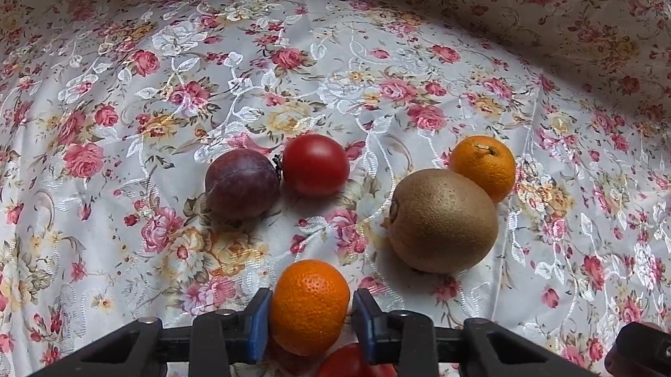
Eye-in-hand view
> To slide the tomato at x=352, y=372 horizontally in the image until it touches the plum, which way does the tomato at x=352, y=372 move, right or left?
Left
> If the image were flipped so that left becomes right, which side of the plum would the kiwi be on, left or right?
Left
> After a quarter turn clockwise of the image, which of the plum or the mandarin at x=309, y=306 lies closer to the right edge?
The plum
> With col = int(2 * x / width), which index would the kiwi get, column 0 or column 1?
Column 1
